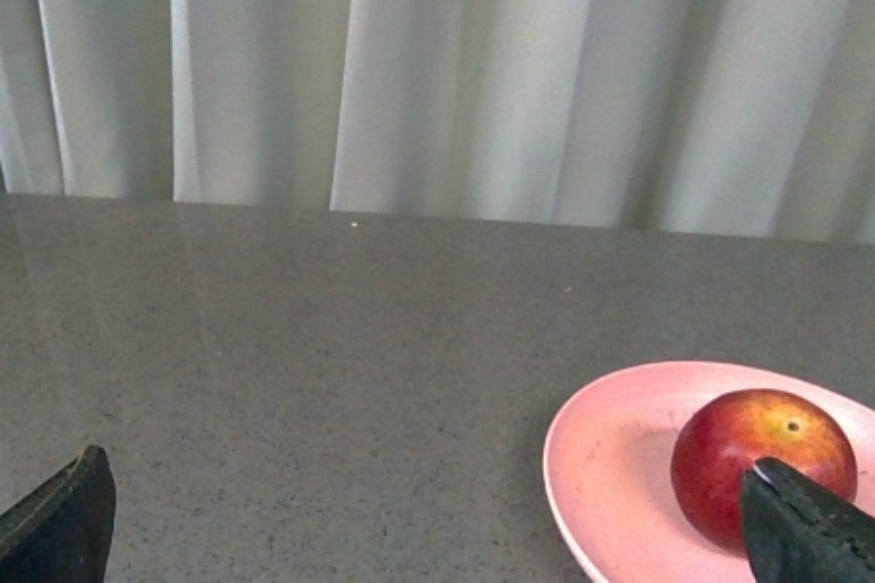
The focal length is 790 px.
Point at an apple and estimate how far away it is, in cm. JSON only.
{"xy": [738, 428], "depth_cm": 36.4}
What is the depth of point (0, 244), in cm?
67.6
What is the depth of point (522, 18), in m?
0.623
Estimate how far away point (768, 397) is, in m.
0.374
